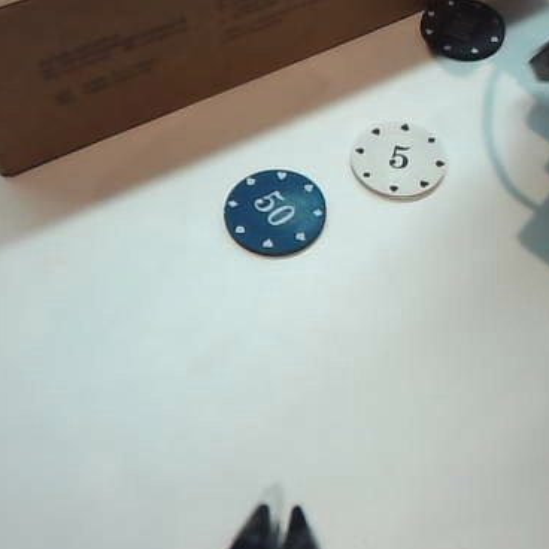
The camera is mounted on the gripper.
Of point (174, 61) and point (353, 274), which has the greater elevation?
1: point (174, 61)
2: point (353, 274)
1
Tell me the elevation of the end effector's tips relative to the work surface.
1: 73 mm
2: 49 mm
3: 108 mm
3
